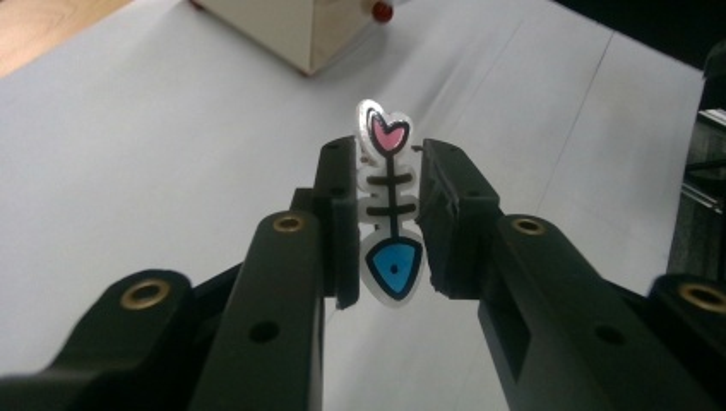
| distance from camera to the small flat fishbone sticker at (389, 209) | 11.0 cm |
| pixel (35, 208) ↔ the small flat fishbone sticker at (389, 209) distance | 25.4 cm |
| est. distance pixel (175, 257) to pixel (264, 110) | 13.3 cm |
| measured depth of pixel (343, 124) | 30.3 cm |
